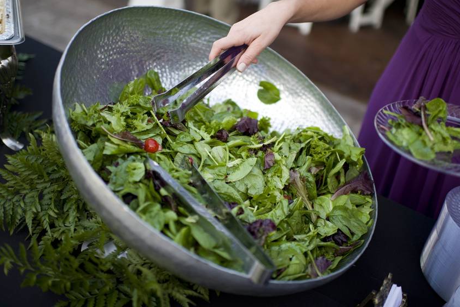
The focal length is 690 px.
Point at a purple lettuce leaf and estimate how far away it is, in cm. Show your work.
Pixel: (356, 186)
Opposite edges: (331, 197), (371, 180)
Size in pixels = sqrt((371 - 331)^2 + (197 - 180)^2) = 43 px
True size: about 6.9 cm
Distance = focal length * true size / size in pixels = 690 * 6.9 / 43 = 110.7 cm
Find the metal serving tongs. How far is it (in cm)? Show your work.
Pixel: (217, 221)
Opposite edges: (149, 158), (270, 277)
Size in pixels = sqrt((270 - 149)^2 + (277 - 158)^2) = 170 px
True size: about 22.3 cm
Distance = focal length * true size / size in pixels = 690 * 22.3 / 170 = 90.5 cm
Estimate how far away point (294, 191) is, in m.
1.070
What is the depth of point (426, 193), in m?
1.379
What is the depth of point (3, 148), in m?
1.173
